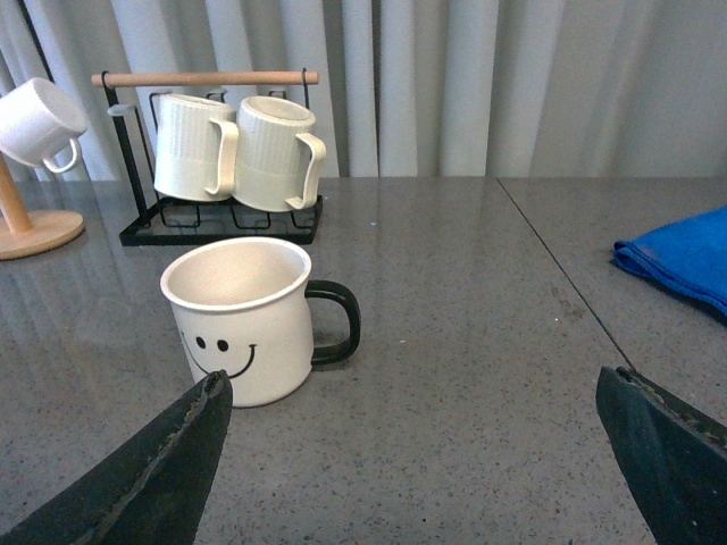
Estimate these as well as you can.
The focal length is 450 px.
estimated depth of the blue cloth at pixel column 680, row 260 (cm) = 42.6
farther item, the spot at pixel column 309, row 179 vs the spot at pixel column 285, row 410 = spot at pixel column 309, row 179
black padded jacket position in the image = not in this picture
